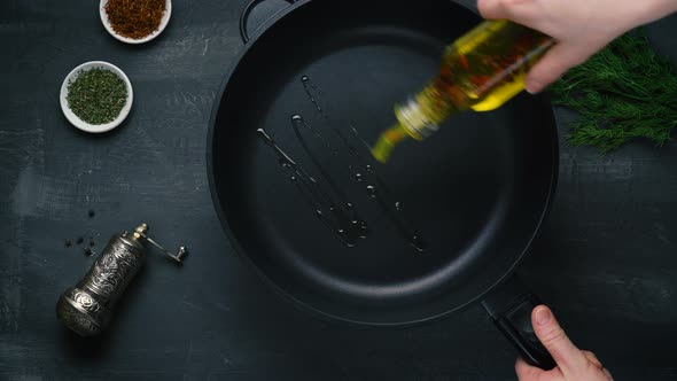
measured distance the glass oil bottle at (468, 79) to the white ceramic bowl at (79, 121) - 36 centimetres
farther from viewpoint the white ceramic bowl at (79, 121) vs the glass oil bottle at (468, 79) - The white ceramic bowl
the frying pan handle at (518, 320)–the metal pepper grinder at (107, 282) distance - 35 centimetres
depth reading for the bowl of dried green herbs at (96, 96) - 84 centimetres
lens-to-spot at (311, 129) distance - 81 centimetres
